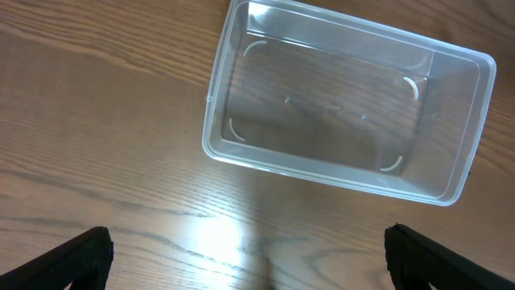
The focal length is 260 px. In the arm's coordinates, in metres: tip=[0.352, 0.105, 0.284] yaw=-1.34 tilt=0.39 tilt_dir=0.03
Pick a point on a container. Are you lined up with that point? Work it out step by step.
Container: pixel (349, 99)
Going straight down, the gripper lands at: (242, 162)
Gap right in the image ≈ 0.163 m
Gap up in the image ≈ 0.083 m
Image right, in the arm's axes = (cos(yaw), sin(yaw)) = (cos(-1.34), sin(-1.34)) = (0.229, -0.973)
Image up, in the arm's axes = (-sin(yaw), cos(yaw)) = (0.973, 0.229)
Move = gap right · image right + gap up · image up = 0.163 · (0.229, -0.973) + 0.083 · (0.973, 0.229) = (0.118, -0.140) m
Goal = tip + move = (0.352, 0.105) + (0.118, -0.140) = (0.470, -0.035) m
Length of the move = √(0.118² + (-0.140)²) = 0.183 m
Lined up (within 0.02 m)? 0.183 ≥ 0.02, so no
